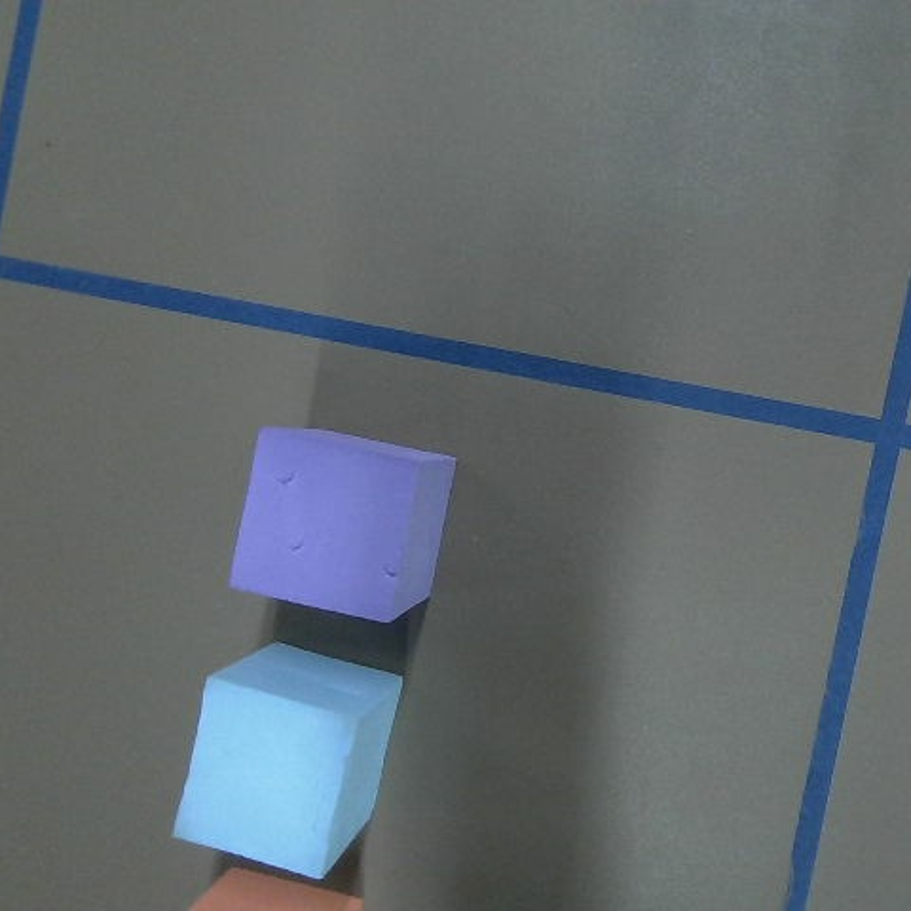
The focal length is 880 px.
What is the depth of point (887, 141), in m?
0.355
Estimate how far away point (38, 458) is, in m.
0.387
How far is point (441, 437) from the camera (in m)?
0.372
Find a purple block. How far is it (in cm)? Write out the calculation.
Position in the image: (342, 511)
Edge pixels: (244, 504), (438, 542)
Apparent size = √((438 - 244)² + (542 - 504)²) = 198 px
Physical size ≈ 7.6 cm
Distance from the camera = focal length · physical size / apparent size = 880 · 7.6 / 198 = 33.8 cm
